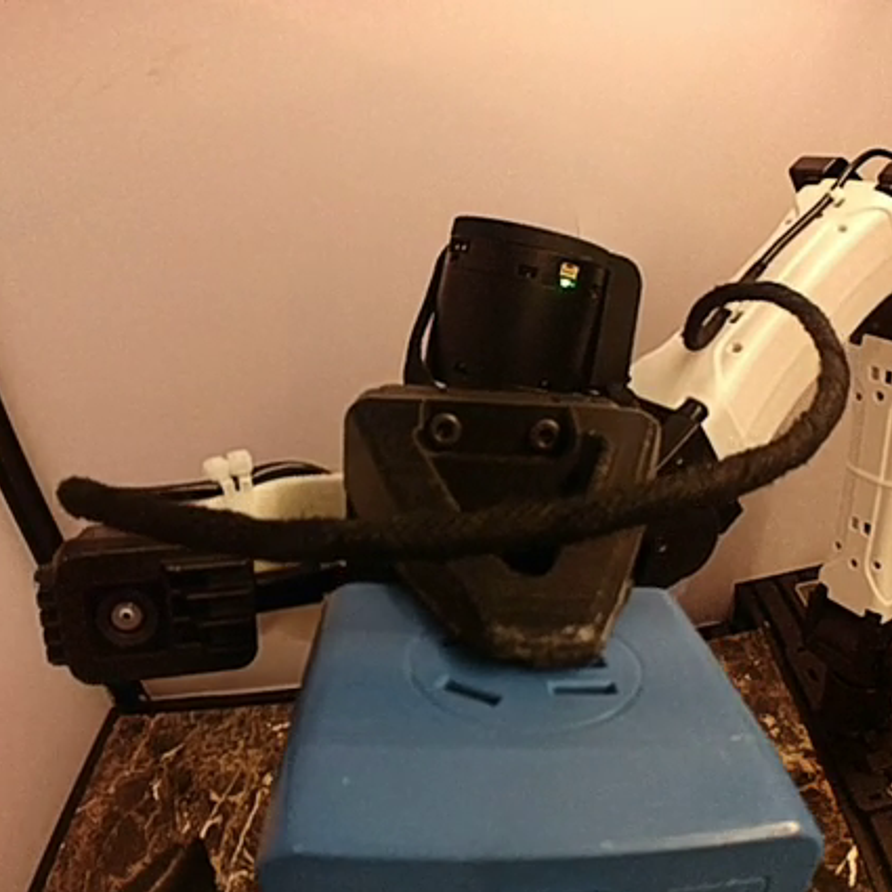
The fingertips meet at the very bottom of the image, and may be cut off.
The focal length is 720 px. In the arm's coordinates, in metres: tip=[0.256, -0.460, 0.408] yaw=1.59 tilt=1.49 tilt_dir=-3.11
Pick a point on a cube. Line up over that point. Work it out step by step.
Cube: at (532, 775)
Spot straight below the gripper: (488, 888)
Gap right in the picture ≈ 0.010 m
Gap up in the picture ≈ -0.005 m (as if seen from straight overhead; perspective puts the point's pixel above the landing spot)
Picture right, in the arm's axes = (cos(yaw), sin(yaw)) = (cos(1.59), sin(1.59)) = (-0.019, 1.000)
Picture up, in the arm's axes = (-sin(yaw), cos(yaw)) = (-1.000, -0.019)
Move = gap right * picture right + gap up * picture up = 0.010 * (-0.019, 1.000) + (-0.005) * (-1.000, -0.019) = (0.005, 0.010) m
Goal = tip + move = (0.256, -0.460) + (0.005, 0.010) = (0.261, -0.450) m
Distance to move = sqrt(0.005^2 + 0.010^2) = 0.011 m
Already lined up (within 0.02 m)? 0.011 < 0.02, so yes
